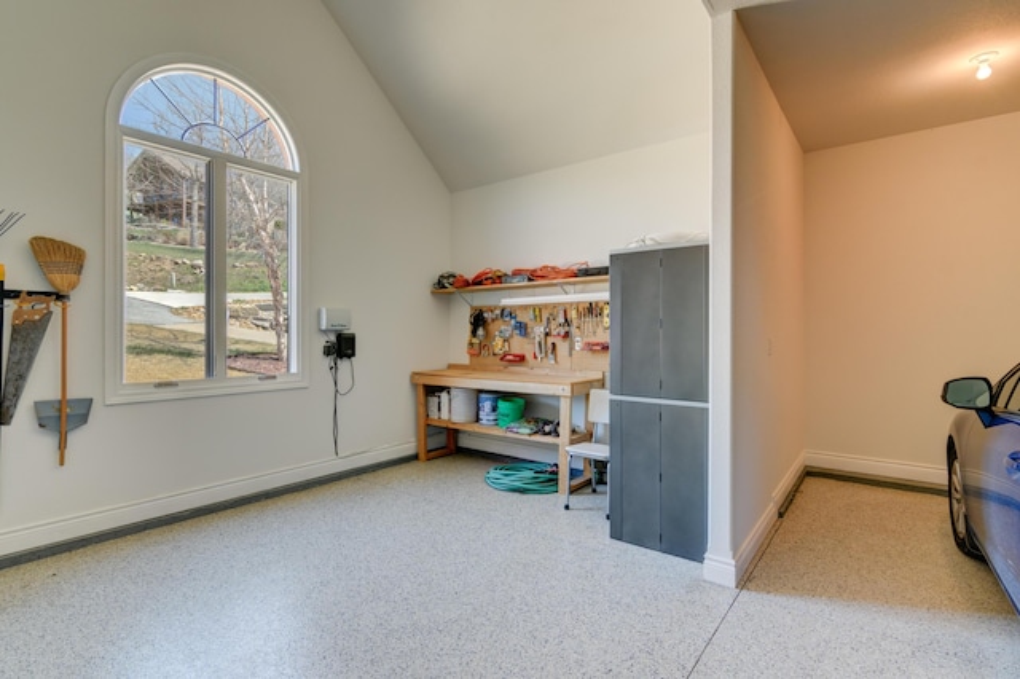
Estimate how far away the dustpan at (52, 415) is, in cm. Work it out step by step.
Endpoints: (33, 406), (93, 402)
Physical span ≈ 33.2 cm
Span in the image = √((93 − 33)² + (406 − 402)²) = 60 px
Focal length ≈ 520 px
Depth = focal length × physical span ÷ span in the image = 520 × 33.2 ÷ 60 = 287.7 cm
